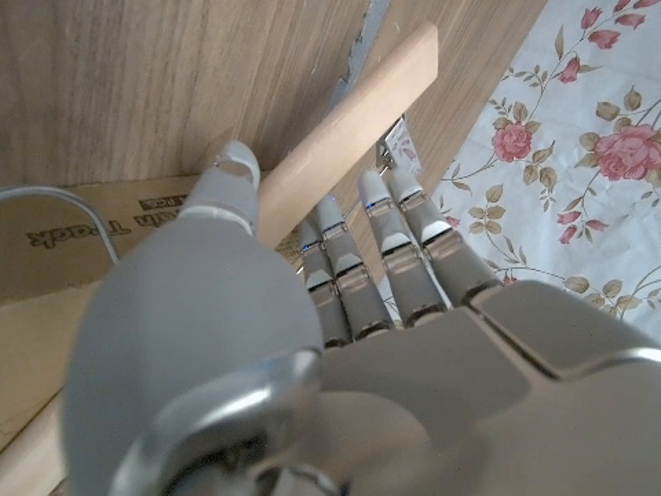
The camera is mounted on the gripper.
The spot at pixel (x=302, y=105) or the spot at pixel (x=656, y=43), which one's closer? spot at pixel (x=302, y=105)
The spot at pixel (x=501, y=172) or the spot at pixel (x=455, y=31), which one's closer? spot at pixel (x=455, y=31)
The spot at pixel (x=179, y=166) or the spot at pixel (x=6, y=167), which one's closer? spot at pixel (x=6, y=167)
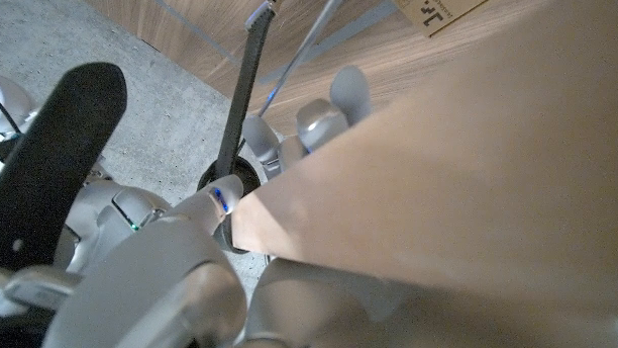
The spot at pixel (x=178, y=79) or the spot at pixel (x=310, y=80), which one's closer? spot at pixel (x=310, y=80)
The spot at pixel (x=476, y=25) or the spot at pixel (x=123, y=49), which one's closer? spot at pixel (x=476, y=25)
The spot at pixel (x=187, y=184) or the spot at pixel (x=328, y=119), which one's closer? spot at pixel (x=328, y=119)
